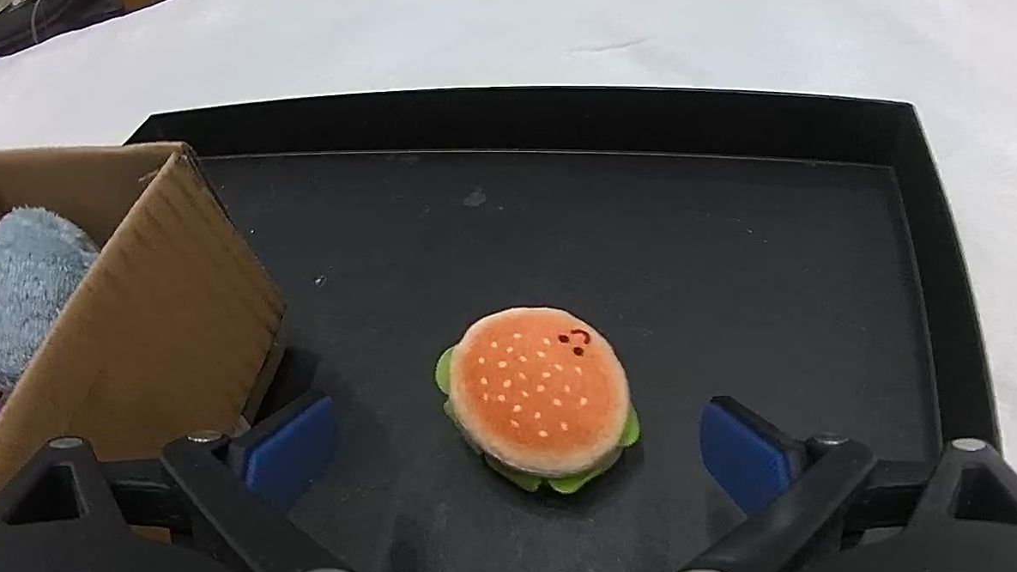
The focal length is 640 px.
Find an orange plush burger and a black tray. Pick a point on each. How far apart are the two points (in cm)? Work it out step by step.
Orange plush burger: at (539, 399), depth ~ 17.4 cm
Black tray: at (672, 232), depth ~ 24.2 cm
Offset across the image ~ 7.2 cm
Depth offset = 24.2 - 17.4 = 6.8 cm
Total distance = sqrt(offset across the image**2 + depth offset**2) = sqrt(7.2**2 + 6.8**2) = 9.9 cm
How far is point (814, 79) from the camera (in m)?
0.317
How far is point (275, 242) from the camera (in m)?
0.282
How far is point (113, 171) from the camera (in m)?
0.186
